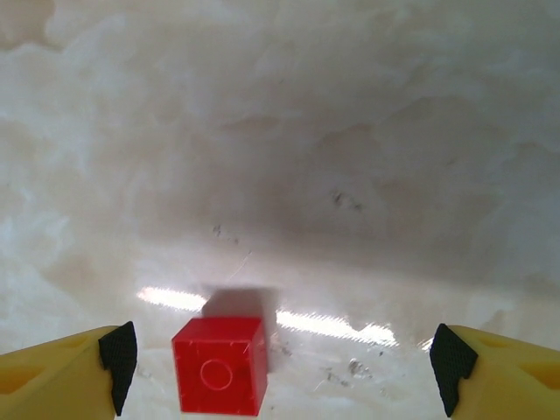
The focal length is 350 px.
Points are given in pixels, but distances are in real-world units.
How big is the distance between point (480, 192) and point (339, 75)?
6.8 centimetres

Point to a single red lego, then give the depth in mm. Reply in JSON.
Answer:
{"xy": [220, 364], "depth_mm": 131}

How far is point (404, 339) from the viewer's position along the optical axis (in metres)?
0.14

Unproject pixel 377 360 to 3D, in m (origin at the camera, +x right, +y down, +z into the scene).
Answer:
(0.041, 0.062, 0.143)

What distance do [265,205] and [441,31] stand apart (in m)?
0.09

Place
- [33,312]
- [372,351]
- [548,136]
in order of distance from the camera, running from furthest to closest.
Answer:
1. [33,312]
2. [372,351]
3. [548,136]

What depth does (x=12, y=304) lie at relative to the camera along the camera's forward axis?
6.69 inches

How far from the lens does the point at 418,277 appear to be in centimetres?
13.6

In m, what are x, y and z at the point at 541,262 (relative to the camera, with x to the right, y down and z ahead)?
(0.098, 0.018, 0.127)

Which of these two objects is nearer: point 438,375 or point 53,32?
point 438,375

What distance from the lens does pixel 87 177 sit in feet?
0.50

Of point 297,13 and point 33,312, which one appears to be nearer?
point 297,13

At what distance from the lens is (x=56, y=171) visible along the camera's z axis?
0.15 metres

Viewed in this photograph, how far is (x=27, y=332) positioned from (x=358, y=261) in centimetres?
16.6

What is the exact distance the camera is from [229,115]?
0.14 metres

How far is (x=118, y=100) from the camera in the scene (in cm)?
14.6

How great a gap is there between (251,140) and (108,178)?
6.7 cm

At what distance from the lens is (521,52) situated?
11.9cm
